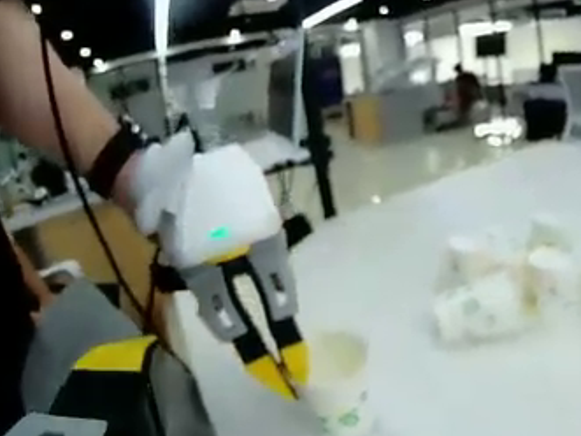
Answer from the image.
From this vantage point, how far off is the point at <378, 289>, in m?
about 0.499m

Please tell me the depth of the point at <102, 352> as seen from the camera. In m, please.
about 0.103m

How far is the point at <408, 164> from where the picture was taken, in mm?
about 4099mm

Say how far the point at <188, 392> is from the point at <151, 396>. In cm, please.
about 34.0cm

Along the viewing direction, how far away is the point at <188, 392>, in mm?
about 385mm

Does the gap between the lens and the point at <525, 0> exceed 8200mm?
no

